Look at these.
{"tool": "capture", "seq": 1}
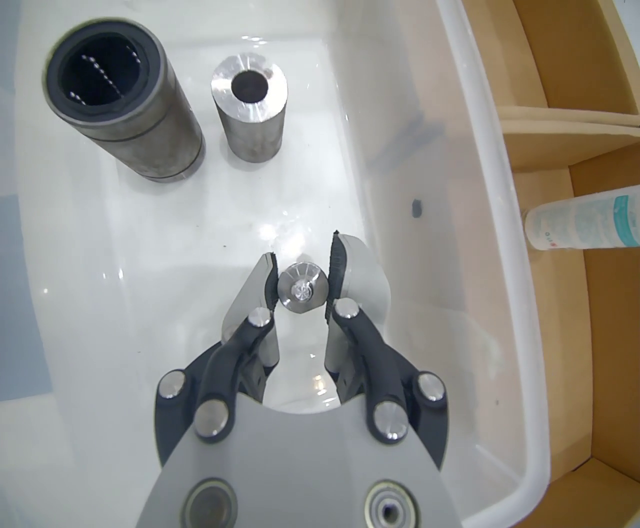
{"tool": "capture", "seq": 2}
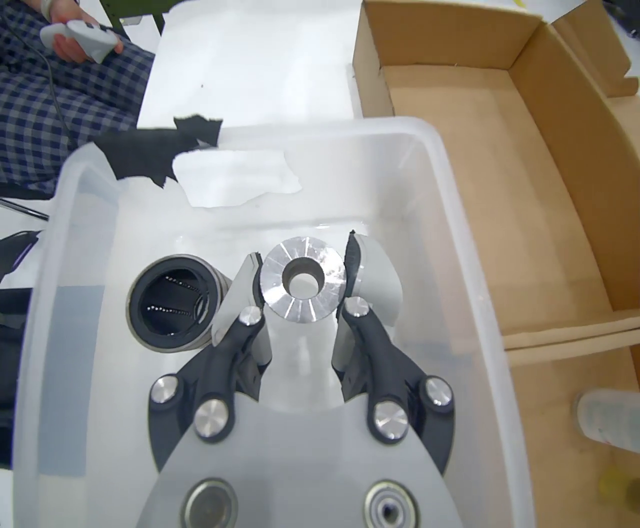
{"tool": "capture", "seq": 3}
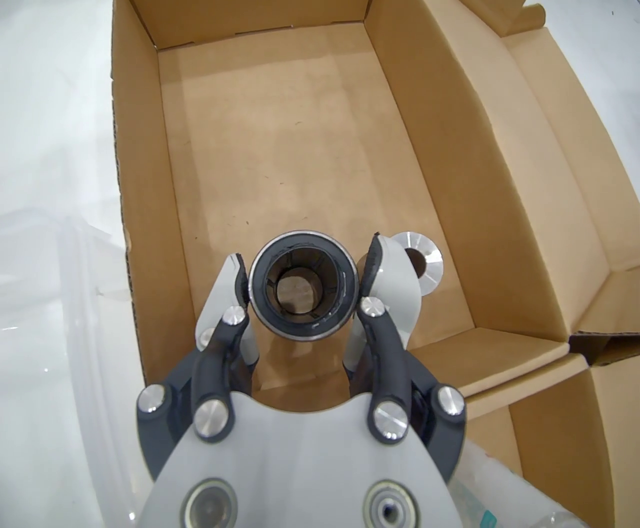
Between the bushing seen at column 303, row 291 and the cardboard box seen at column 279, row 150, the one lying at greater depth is the cardboard box.
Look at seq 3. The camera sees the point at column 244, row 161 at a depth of 194mm.
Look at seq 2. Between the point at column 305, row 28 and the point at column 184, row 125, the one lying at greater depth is the point at column 305, row 28.
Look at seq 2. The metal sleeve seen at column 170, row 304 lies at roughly 137mm from the camera.
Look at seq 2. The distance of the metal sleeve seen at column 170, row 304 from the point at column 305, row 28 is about 380mm.
